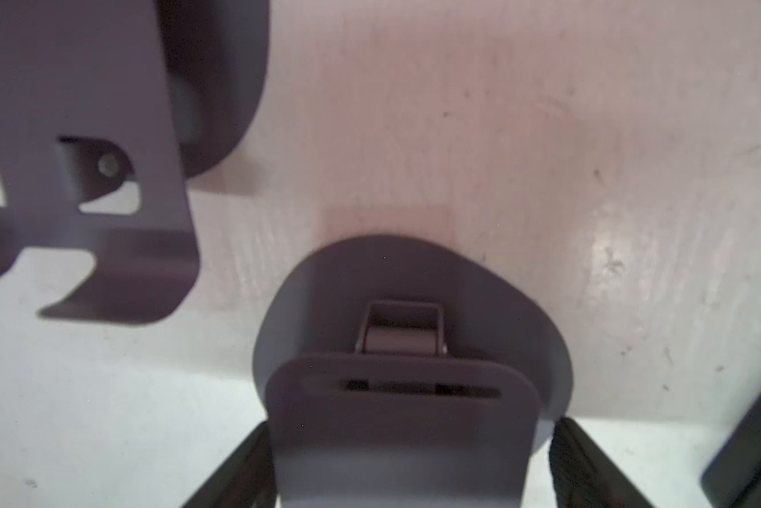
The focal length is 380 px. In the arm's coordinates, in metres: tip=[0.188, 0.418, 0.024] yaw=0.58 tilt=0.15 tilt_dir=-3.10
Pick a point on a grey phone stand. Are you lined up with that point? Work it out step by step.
Grey phone stand: at (401, 474)
Spot straight below the gripper: (422, 441)
Gap right in the picture ≈ -0.004 m
Gap up in the picture ≈ 0.000 m
Picture right, in the arm's axes = (cos(yaw), sin(yaw)) = (cos(0.58), sin(0.58)) = (0.836, 0.548)
Picture up, in the arm's axes = (-sin(yaw), cos(yaw)) = (-0.548, 0.836)
Move = gap right × picture right + gap up × picture up = -0.004 × (0.836, 0.548) + 0.000 × (-0.548, 0.836) = (-0.003, -0.002) m
New position = tip + move = (0.188, 0.418) + (-0.003, -0.002) = (0.185, 0.416) m
Length of the move = √((-0.003)² + (-0.002)²) = 0.004 m
Lined up (within 0.02 m)? 0.004 < 0.02, so yes
